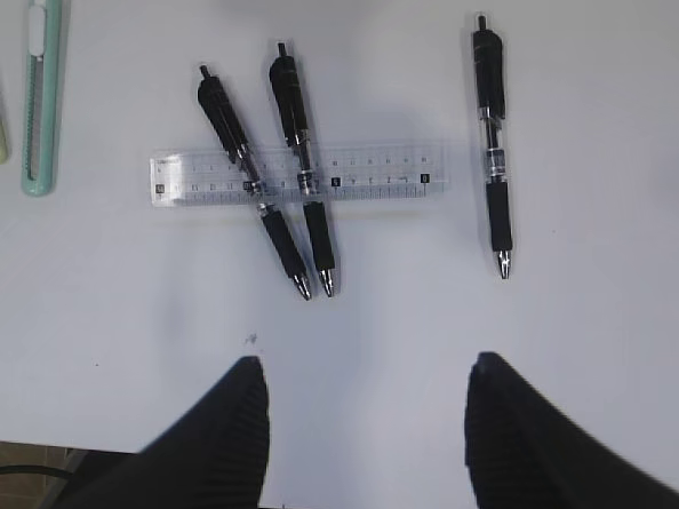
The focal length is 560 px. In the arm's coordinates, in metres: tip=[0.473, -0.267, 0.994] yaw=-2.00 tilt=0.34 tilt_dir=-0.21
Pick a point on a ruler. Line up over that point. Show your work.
Ruler: pixel (400, 171)
Going straight down, the gripper lands at: (383, 262)
Gap right in the image ≈ 0.010 m
Gap up in the image ≈ 0.053 m
Image right, in the arm's axes = (cos(yaw), sin(yaw)) = (cos(-2.00), sin(-2.00)) = (-0.416, -0.909)
Image up, in the arm's axes = (-sin(yaw), cos(yaw)) = (0.909, -0.416)
Move = gap right × image right + gap up × image up = 0.010 × (-0.416, -0.909) + 0.053 × (0.909, -0.416) = (0.044, -0.031) m
New position = tip + move = (0.473, -0.267) + (0.044, -0.031) = (0.517, -0.298) m
Distance to move = √(0.044² + (-0.031)²) = 0.054 m
Already lined up (within 0.02 m)? 0.054 ≥ 0.02, so no
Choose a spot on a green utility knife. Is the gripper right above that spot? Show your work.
Green utility knife: pixel (41, 154)
Going straight down, the gripper lands at: (383, 262)
Gap right in the image ≈ -0.199 m
Gap up in the image ≈ 0.063 m
Image right, in the arm's axes = (cos(yaw), sin(yaw)) = (cos(-2.00), sin(-2.00)) = (-0.416, -0.909)
Image up, in the arm's axes = (-sin(yaw), cos(yaw)) = (0.909, -0.416)
Move = gap right × image right + gap up × image up = -0.199 × (-0.416, -0.909) + 0.063 × (0.909, -0.416) = (0.140, 0.155) m
New position = tip + move = (0.473, -0.267) + (0.140, 0.155) = (0.613, -0.112) m
Distance to move = √(0.140² + 0.155²) = 0.209 m
Lined up (within 0.02 m)? 0.209 ≥ 0.02, so no
